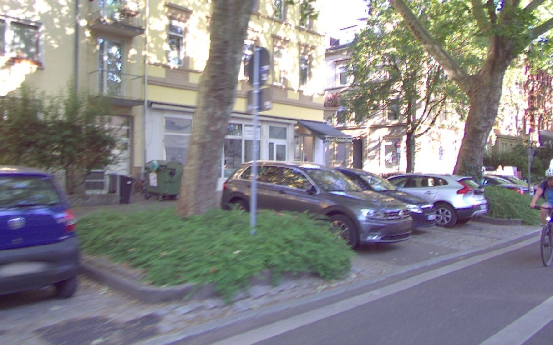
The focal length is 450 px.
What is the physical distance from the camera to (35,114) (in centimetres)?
1228

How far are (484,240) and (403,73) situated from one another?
27282 millimetres

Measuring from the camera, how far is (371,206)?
880cm

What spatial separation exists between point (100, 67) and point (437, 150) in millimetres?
32195

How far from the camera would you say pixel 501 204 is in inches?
595

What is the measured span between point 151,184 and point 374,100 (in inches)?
903

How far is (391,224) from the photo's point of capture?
879 centimetres

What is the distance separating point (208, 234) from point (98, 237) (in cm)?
184

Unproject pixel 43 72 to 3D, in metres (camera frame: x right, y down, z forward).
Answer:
(-8.48, -3.56, 15.47)

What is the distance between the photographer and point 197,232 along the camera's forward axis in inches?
250

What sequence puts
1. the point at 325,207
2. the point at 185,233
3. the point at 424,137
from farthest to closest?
the point at 424,137 → the point at 325,207 → the point at 185,233

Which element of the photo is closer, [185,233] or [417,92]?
[185,233]

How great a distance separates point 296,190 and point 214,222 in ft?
9.94

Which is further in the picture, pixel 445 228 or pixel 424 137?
pixel 424 137

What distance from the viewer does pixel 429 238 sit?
10944 millimetres

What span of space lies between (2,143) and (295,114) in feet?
58.5

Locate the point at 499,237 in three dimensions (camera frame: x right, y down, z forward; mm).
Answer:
(5272, 1504, 11780)

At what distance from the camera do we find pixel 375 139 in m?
41.9

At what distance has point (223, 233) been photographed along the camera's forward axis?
21.8ft

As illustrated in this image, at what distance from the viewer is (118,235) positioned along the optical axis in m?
6.75

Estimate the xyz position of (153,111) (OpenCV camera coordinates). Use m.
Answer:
(-5.36, -2.59, 19.14)

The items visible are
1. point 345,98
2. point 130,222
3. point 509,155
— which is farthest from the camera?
point 509,155

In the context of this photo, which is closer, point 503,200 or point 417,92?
point 503,200
